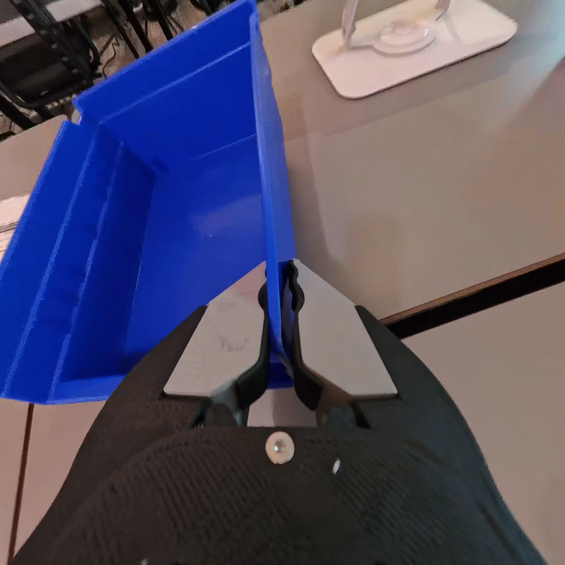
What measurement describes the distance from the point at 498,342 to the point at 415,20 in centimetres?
44.0

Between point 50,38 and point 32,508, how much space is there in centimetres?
73.6

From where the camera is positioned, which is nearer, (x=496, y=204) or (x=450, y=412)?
(x=450, y=412)

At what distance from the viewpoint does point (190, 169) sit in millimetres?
304

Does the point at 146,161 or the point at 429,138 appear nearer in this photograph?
the point at 429,138

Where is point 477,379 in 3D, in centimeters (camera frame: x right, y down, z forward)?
(14.2, 7.1, 17.2)

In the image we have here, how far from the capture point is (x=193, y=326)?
0.085m

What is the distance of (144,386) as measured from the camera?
0.215ft

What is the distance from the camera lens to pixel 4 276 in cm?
16.9

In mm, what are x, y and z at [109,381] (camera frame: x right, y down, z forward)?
(-122, 70, 167)

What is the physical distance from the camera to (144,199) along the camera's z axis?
0.296m

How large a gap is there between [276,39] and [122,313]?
1.642 feet

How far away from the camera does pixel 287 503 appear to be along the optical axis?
4.3cm

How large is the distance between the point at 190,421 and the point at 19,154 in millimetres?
650

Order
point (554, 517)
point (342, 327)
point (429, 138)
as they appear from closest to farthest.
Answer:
1. point (342, 327)
2. point (554, 517)
3. point (429, 138)

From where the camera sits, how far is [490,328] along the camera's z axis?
0.601 ft

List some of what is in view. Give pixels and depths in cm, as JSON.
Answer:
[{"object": "grey table", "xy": [413, 198], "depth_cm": 23.9}]

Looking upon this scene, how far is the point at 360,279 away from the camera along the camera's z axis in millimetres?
219
